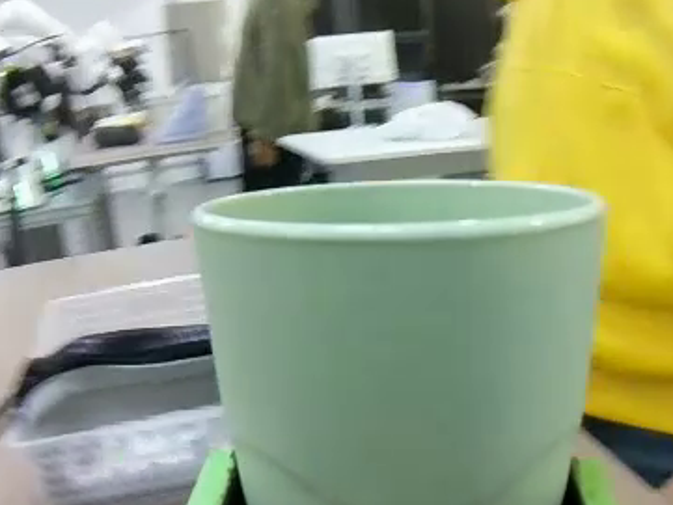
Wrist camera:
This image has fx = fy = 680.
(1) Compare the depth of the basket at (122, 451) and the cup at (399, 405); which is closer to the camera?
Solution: The cup.
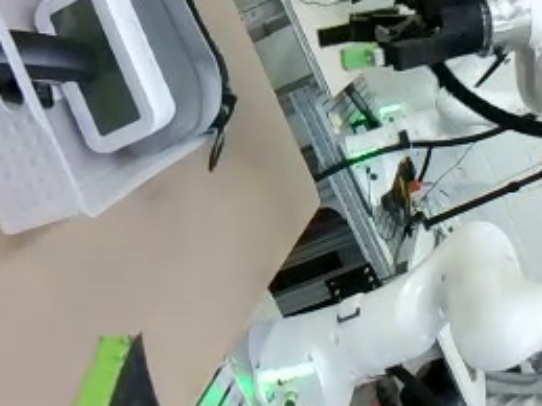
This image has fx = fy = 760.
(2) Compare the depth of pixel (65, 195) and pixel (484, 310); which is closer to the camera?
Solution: Pixel (65, 195).
